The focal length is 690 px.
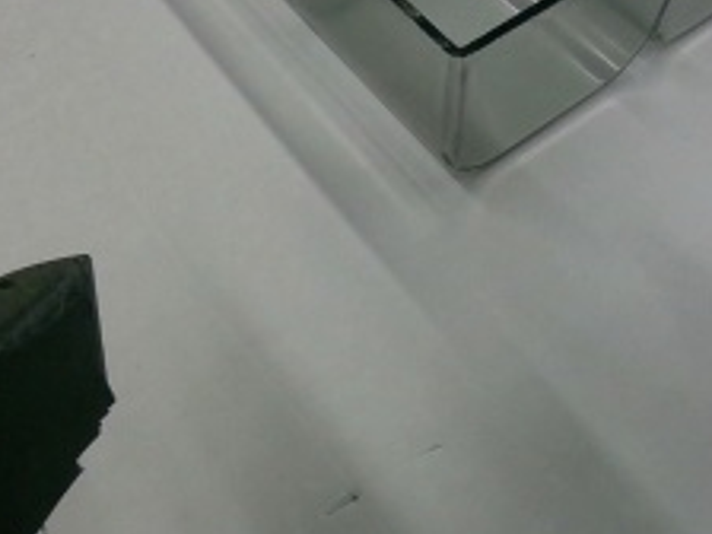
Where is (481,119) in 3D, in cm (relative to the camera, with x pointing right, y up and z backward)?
(2.5, 2.9, -13.4)

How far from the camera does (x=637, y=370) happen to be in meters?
0.132

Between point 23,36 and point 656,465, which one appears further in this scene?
point 23,36

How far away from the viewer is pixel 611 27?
138mm

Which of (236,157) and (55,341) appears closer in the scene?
(55,341)

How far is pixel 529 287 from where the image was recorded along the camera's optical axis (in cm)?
14.1

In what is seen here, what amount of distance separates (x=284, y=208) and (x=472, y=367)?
5.3cm

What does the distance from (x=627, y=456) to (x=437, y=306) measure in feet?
0.147

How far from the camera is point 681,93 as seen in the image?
159 millimetres

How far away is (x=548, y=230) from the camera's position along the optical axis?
14.6 centimetres

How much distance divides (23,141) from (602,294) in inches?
5.40

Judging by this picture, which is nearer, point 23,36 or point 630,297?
point 630,297

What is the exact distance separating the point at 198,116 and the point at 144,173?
0.019 m

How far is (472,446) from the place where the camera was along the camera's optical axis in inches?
5.05

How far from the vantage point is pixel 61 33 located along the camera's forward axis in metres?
0.181

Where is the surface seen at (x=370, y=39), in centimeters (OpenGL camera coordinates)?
(0.3, 4.7, -14.0)

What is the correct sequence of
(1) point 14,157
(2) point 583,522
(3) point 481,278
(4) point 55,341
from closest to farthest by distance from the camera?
(4) point 55,341 → (2) point 583,522 → (3) point 481,278 → (1) point 14,157

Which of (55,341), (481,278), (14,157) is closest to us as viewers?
(55,341)

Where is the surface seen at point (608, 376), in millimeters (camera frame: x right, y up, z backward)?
(49, -21, -132)

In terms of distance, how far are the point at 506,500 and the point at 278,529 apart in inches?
1.61

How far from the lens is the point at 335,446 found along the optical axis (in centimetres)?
13.0

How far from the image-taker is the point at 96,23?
0.182 m
